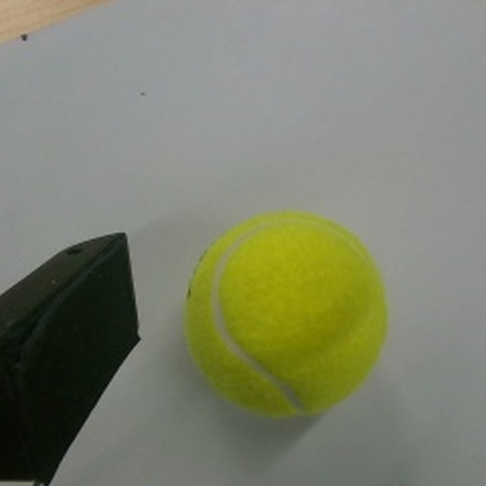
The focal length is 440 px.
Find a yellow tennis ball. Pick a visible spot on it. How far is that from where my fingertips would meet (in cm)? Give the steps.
Where the fingertips would meet: pixel (339, 251), depth ≈ 11.2 cm
Yellow tennis ball: pixel (288, 310), depth ≈ 11.6 cm
Forward = object depth - fingertip depth = 11.6 - 11.2 = 0.4 cm
Right of the fingertips ≈ -1.3 cm
Down from the fingertips ≈ 1.6 cm
Distance = sqrt(forward^2 + right^2 + down^2) = sqrt(0.4^2 + (-1.3)^2 + 1.6^2) = 2.1 cm
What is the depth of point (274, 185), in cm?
20.1
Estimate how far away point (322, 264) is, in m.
0.122
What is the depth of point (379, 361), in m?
0.186
